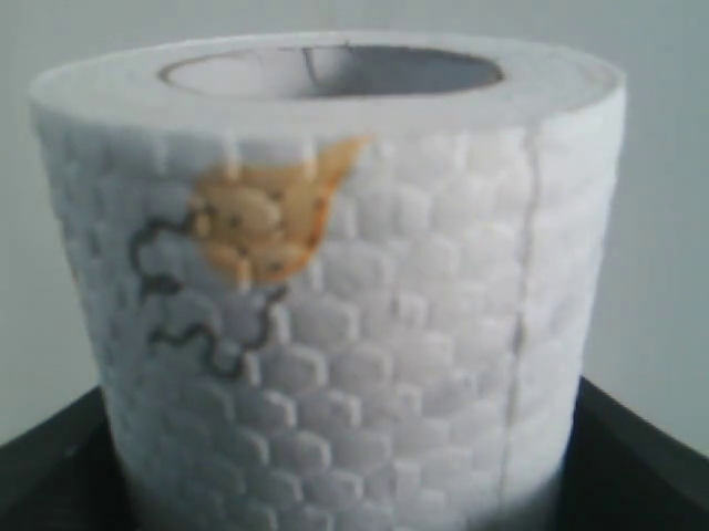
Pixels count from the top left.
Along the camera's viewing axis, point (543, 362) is 6.7cm out.
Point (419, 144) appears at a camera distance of 5.1cm.
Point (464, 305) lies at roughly 5.9cm from the camera.
